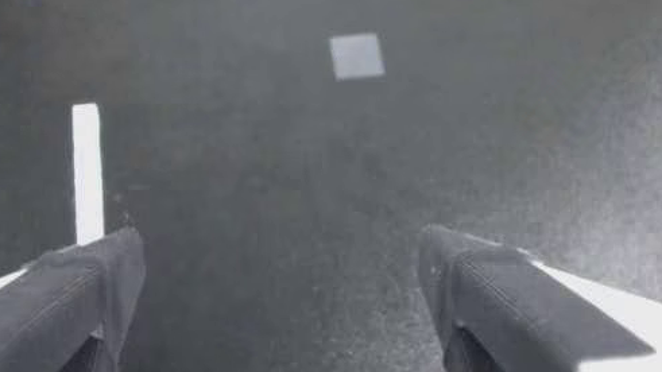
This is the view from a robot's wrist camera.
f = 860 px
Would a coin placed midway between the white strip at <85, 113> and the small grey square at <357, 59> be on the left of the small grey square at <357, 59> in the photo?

yes

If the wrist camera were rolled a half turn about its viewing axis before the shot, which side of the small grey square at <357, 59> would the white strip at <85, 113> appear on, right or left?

right

